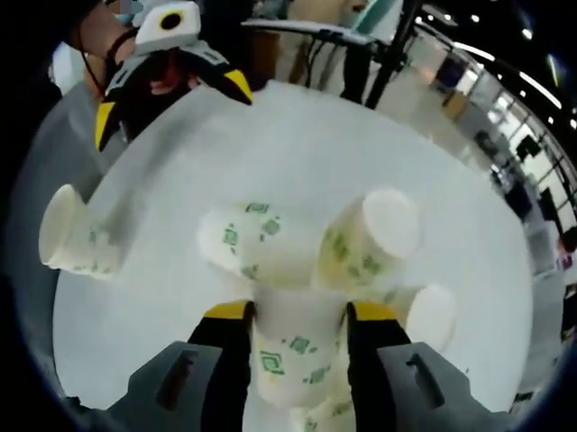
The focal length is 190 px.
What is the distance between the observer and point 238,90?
0.154m

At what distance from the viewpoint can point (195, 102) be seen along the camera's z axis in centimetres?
27.0

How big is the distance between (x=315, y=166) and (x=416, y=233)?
154 millimetres

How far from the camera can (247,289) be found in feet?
0.513

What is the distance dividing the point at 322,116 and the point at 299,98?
0.232 ft

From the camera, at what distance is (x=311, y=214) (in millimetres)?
202

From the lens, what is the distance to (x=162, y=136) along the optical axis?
0.722 feet

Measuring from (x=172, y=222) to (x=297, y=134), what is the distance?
20.3cm

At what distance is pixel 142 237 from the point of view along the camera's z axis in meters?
0.154

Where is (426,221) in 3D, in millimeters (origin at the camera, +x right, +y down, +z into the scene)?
(186, 4, 231)

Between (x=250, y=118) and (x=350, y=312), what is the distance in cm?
28.8

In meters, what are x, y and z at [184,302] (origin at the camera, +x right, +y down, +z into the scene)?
(-0.102, 0.076, 0.138)

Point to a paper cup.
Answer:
(293, 346)

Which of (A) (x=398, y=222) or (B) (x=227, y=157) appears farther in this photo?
(B) (x=227, y=157)

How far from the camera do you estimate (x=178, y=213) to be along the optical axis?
0.175 m

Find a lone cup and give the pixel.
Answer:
[72,234]

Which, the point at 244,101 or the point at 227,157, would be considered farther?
the point at 227,157

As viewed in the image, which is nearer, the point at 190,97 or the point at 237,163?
the point at 237,163

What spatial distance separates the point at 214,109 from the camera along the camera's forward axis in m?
0.263
